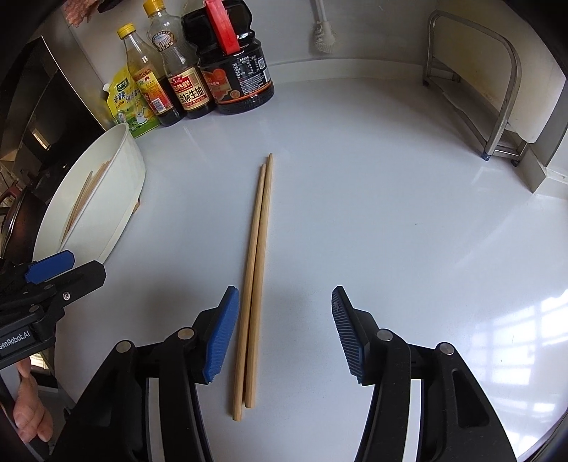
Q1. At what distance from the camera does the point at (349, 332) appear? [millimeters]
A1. approx. 86 mm

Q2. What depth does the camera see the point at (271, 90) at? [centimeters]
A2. approx. 29.0 cm

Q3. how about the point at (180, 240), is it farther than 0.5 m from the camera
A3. no

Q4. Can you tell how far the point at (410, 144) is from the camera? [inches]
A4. approx. 8.0 in

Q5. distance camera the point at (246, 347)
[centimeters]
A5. approx. 14.4 cm

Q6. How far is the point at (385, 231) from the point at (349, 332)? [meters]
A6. approx. 0.107 m

